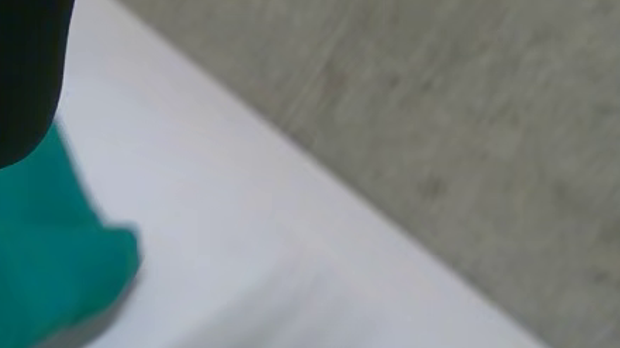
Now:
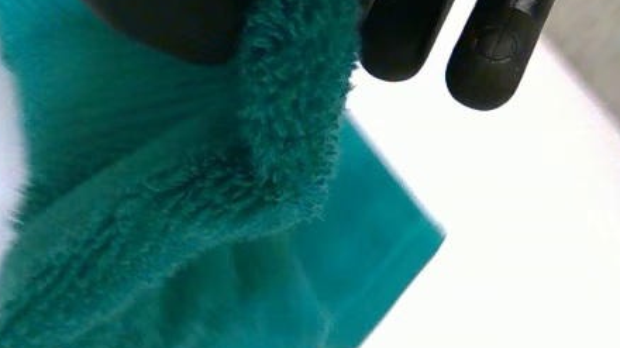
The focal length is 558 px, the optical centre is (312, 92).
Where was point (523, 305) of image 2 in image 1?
out of view
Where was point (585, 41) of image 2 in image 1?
[477, 255]
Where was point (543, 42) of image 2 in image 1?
[438, 264]
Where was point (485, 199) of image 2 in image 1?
out of view
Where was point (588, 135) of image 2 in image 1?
out of view
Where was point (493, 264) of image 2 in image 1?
out of view
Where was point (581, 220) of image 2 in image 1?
out of view
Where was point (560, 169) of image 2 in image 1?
out of view
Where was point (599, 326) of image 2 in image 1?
out of view
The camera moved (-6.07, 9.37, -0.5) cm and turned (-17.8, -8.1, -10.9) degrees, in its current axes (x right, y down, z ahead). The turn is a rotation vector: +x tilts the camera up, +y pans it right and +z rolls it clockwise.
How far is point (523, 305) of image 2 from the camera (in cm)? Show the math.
In image 1: out of view, so can't triangulate
Estimated depth ≈ 34.5 cm
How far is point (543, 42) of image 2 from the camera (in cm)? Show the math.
In image 1: (438, 264)
Lens distortion: small
With the camera's turn undone = (438, 264) rotated by (17.8, 8.1, 10.9) degrees = (497, 117)
Shift in y = 117 - 42 = 75 px
Pixels from centre = 117 - 92 = 25 px
Depth = (focal length · move down - pixels from centre · move ahead) / shift = (558 · 9.37 - 25 · (-0.5)) / 75 = (5228.46 - (-12.5)) / 75 = 5240.96 / 75 = 69.9 cm
